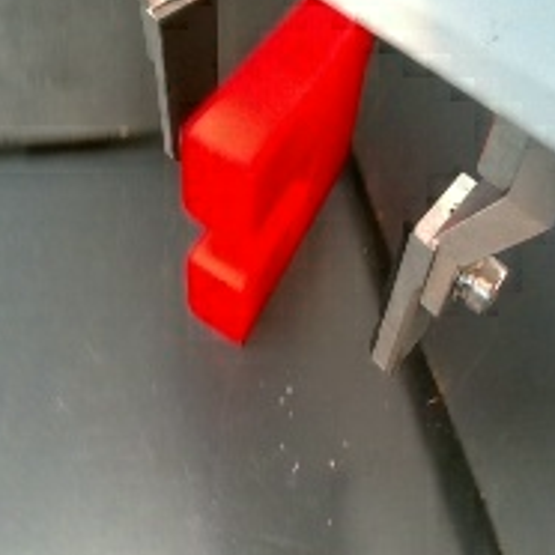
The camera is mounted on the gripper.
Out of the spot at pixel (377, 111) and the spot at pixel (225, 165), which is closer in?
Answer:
the spot at pixel (225, 165)
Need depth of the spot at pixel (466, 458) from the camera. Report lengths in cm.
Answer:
15.3 centimeters
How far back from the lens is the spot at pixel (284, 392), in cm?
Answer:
16.9 centimeters
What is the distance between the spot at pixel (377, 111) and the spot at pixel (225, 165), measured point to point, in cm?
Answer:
11.6 centimeters
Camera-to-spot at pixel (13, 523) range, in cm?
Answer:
13.4 centimeters
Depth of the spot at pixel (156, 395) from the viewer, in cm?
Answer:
16.2 centimeters
